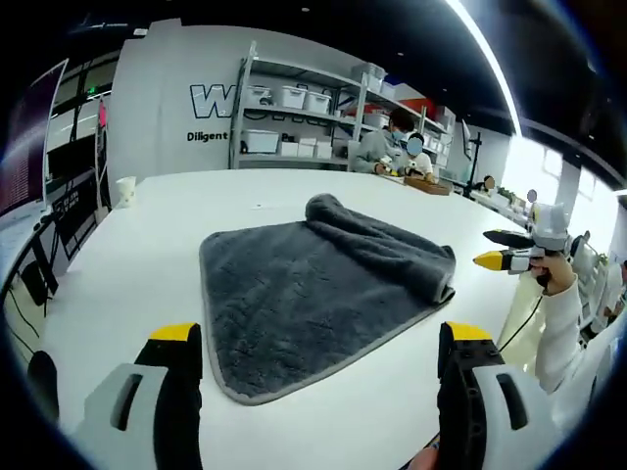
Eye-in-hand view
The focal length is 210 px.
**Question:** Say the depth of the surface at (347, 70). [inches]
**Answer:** It's 98 inches away.

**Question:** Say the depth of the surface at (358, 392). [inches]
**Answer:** It's 6 inches away.

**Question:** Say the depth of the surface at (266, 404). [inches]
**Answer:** It's 5 inches away.

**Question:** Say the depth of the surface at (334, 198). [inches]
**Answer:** It's 18 inches away.

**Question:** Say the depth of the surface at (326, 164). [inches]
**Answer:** It's 118 inches away.

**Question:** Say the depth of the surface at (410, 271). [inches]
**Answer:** It's 11 inches away.

